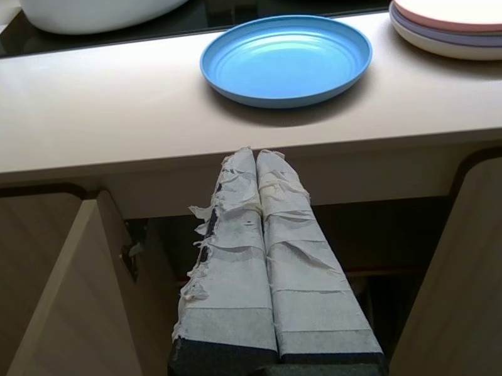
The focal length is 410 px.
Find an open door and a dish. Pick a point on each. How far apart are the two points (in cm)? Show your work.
Open door: at (70, 298), depth ~ 37.9 cm
Dish: at (286, 60), depth ~ 50.5 cm
Offset across the image ~ 34.3 cm
Depth offset = 50.5 - 37.9 = 12.6 cm
Total distance = sqrt(offset across the image**2 + depth offset**2) = sqrt(34.3**2 + 12.6**2) = 36.5 cm
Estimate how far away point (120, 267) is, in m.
0.486
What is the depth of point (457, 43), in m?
0.433
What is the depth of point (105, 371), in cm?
44.3
